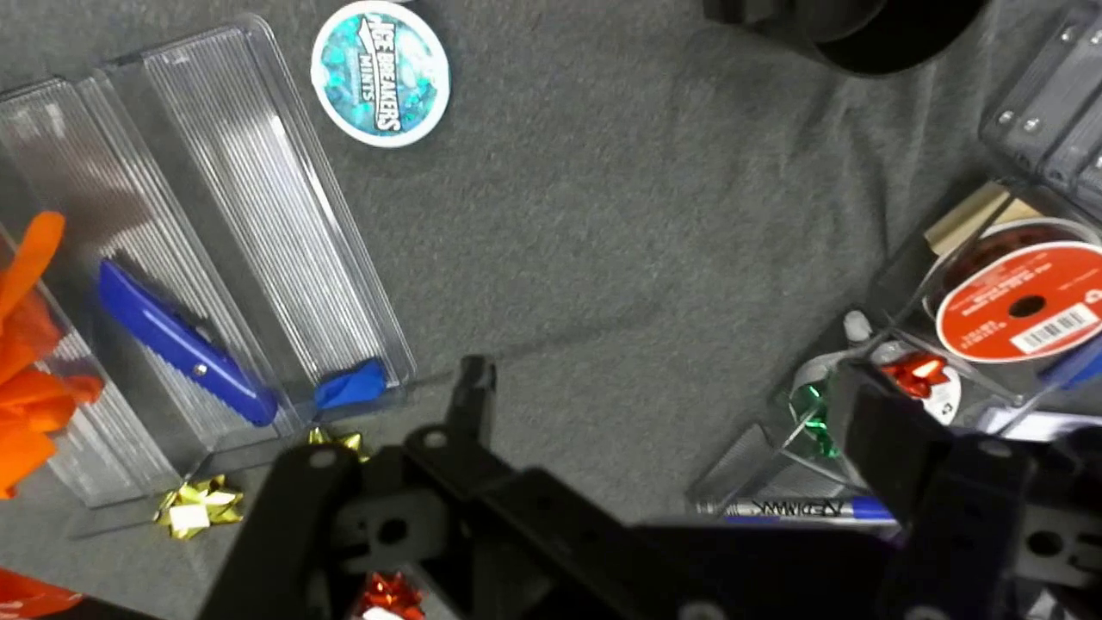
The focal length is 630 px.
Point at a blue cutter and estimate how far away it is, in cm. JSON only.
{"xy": [185, 339], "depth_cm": 43.0}
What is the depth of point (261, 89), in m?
0.378
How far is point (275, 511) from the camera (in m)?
0.094
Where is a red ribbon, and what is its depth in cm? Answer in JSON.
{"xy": [1024, 302], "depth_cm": 39.2}
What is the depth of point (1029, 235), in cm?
38.1
